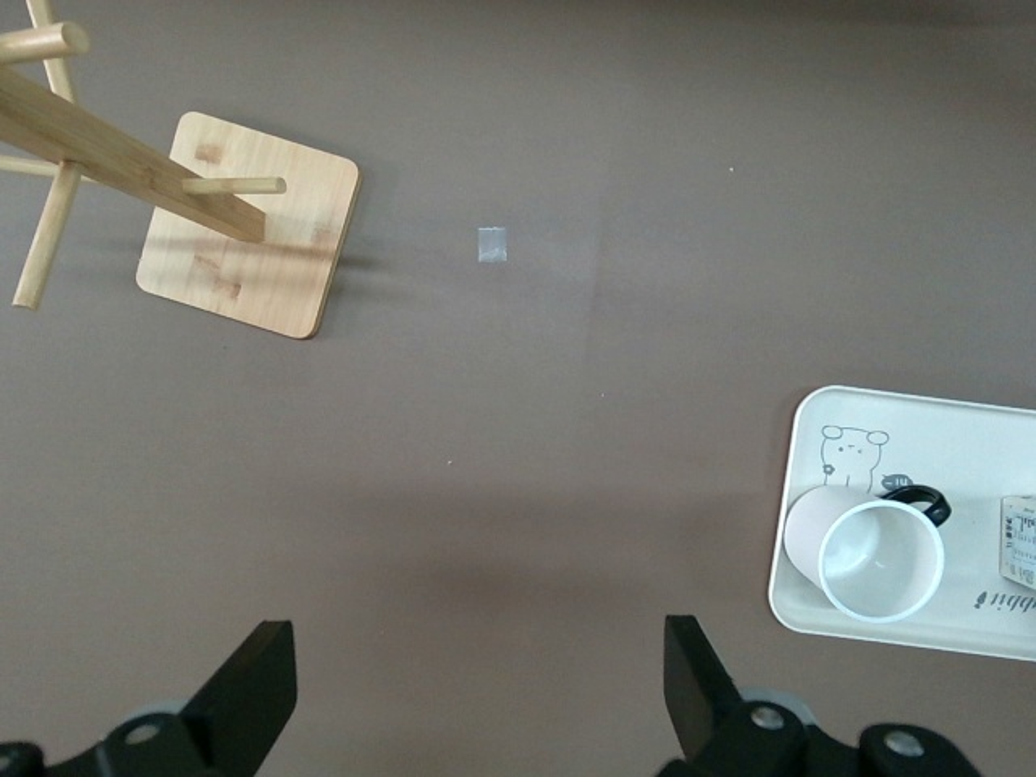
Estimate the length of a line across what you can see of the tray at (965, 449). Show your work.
True span ≈ 21.9 cm
Edges: (899, 642), (930, 398)
Span in pixels = √((930 − 899)² + (642 − 398)²) = 246 px
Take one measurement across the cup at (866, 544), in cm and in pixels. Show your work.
True span ≈ 9.7 cm
Edges: (866, 494), (866, 620)
Span in pixels = 620 − 494 = 126 px
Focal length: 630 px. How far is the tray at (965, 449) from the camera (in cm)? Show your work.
Distance from the camera = focal length × true span ÷ span in pixels = 630 × 21.9 ÷ 246 = 56.1 cm
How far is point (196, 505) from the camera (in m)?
0.553
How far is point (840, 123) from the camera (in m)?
0.538
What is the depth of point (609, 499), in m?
0.552
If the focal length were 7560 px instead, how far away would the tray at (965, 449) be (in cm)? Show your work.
Distance from the camera = focal length × true span ÷ span in pixels = 7560 × 21.9 ÷ 246 = 673.0 cm
